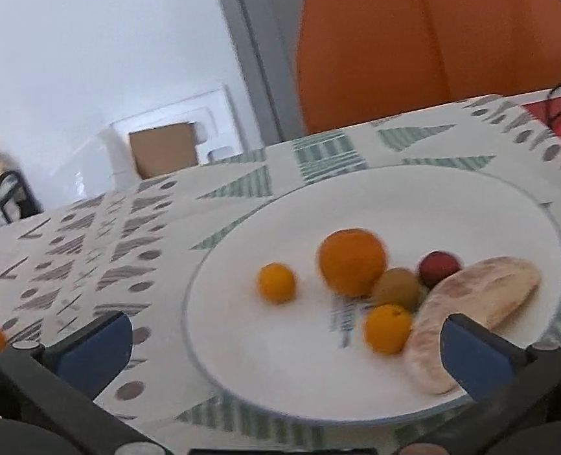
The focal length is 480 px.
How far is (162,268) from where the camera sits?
1.205 ft

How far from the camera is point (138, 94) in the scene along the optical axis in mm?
1681

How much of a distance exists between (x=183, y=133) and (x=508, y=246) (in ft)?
5.169

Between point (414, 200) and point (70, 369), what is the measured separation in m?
0.259

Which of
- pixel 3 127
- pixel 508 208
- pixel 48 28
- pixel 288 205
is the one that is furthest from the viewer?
pixel 3 127

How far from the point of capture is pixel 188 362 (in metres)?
0.276

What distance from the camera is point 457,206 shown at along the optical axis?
293mm

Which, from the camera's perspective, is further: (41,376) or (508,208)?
(508,208)

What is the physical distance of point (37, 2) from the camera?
4.854 ft

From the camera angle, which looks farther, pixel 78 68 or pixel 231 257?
pixel 78 68

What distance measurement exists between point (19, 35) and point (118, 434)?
1914 millimetres

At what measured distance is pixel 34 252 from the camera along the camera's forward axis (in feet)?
1.540

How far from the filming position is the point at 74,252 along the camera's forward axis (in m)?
0.442

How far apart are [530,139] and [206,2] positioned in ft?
4.687

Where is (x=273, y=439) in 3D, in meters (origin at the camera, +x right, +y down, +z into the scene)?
(-0.004, 0.102, 0.217)

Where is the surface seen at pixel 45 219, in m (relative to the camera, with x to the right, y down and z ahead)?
(-0.286, -0.007, 0.542)

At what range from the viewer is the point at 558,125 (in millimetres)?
406

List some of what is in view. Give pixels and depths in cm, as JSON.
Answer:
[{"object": "plate", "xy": [497, 200], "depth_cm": 27.2}]
